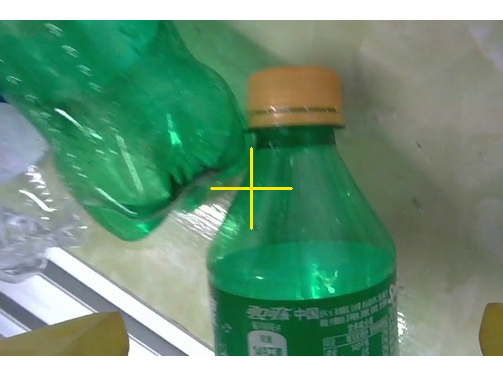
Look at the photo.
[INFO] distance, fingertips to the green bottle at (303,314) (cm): 0.3
